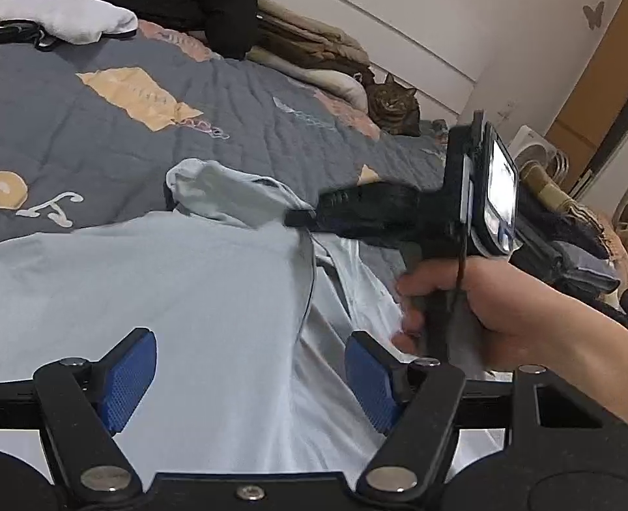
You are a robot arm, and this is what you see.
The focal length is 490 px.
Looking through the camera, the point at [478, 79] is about 199 cm away.
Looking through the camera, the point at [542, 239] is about 93 cm away.
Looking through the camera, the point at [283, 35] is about 137 cm away.
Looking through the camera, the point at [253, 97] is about 103 cm away.
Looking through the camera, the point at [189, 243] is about 45 cm away.
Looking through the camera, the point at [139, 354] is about 13 cm away.
